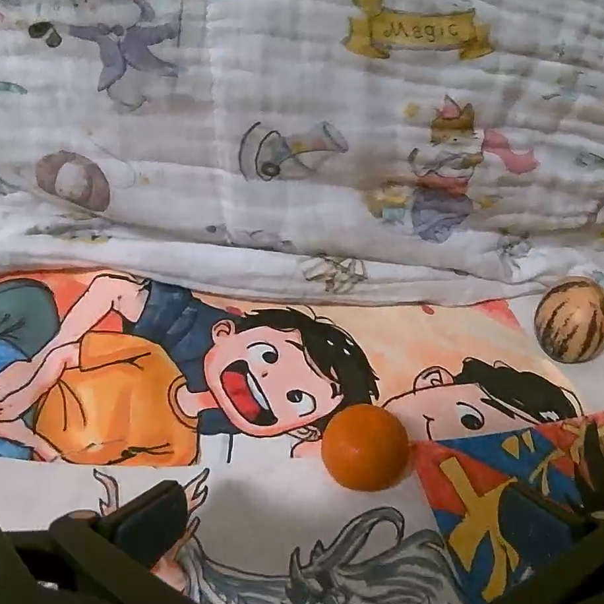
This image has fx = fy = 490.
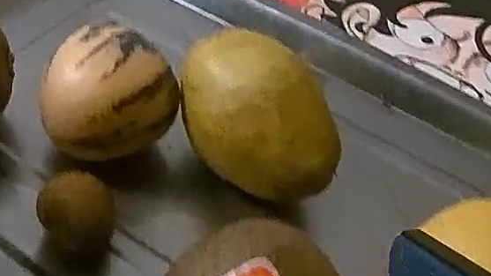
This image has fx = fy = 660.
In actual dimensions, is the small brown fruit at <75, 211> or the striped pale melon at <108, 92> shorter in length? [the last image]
small brown fruit
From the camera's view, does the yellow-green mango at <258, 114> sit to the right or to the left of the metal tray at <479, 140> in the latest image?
left
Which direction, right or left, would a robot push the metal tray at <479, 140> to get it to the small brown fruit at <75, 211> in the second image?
left
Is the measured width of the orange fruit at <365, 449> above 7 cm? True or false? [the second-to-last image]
false
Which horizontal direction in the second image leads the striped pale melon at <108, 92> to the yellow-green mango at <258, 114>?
right
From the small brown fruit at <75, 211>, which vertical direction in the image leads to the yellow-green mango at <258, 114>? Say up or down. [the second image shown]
up
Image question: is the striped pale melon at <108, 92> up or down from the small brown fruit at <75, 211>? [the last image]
up
